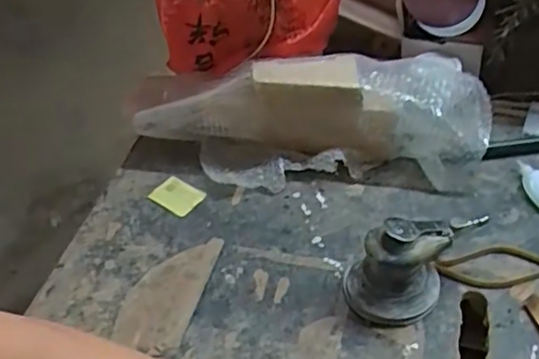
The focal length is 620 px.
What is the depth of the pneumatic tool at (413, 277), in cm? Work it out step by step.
Edges: (349, 307), (489, 217)
True span across the line of sight ≈ 19.8 cm
Apparent span = √((489 - 349)² + (307 - 217)²) = 166 px
Depth = focal length × true span / apparent span = 620 × 19.8 / 166 = 74.0 cm
